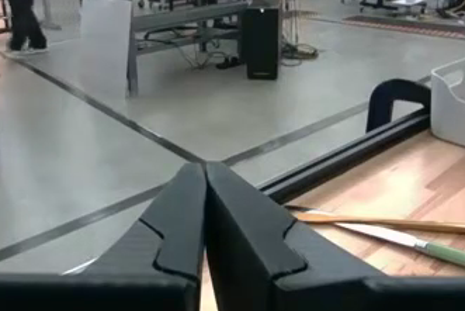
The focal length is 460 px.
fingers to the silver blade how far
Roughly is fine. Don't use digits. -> Thirty-five centimetres
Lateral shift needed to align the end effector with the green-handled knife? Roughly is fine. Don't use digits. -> Twenty-two centimetres right
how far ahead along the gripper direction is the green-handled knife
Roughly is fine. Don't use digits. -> Twenty centimetres
